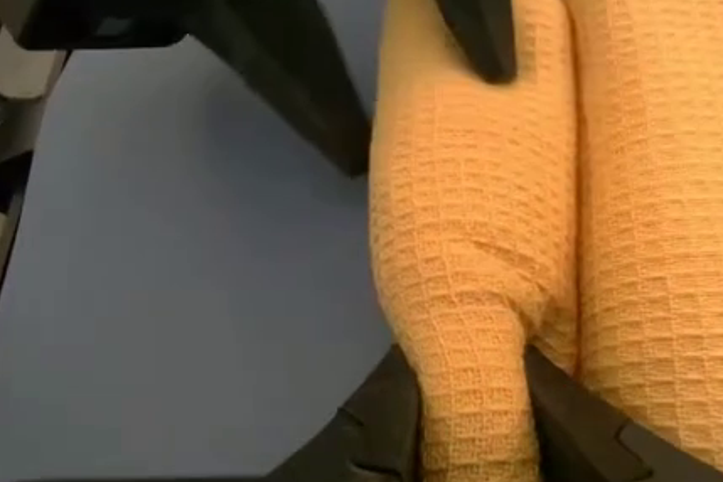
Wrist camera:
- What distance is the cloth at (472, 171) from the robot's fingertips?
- About 3.9 centimeters from the cloth at (472, 171).
